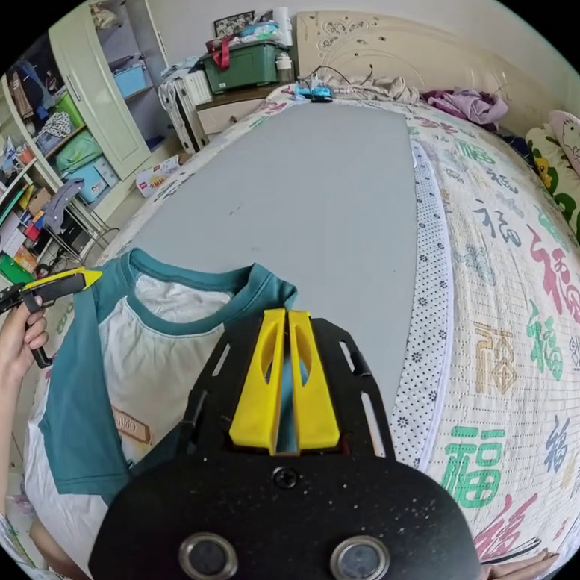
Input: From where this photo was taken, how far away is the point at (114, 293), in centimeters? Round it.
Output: 25cm
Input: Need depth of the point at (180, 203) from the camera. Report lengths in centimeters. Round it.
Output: 37cm
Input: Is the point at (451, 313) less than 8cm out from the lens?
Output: no
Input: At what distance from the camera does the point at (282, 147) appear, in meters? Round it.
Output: 0.44m
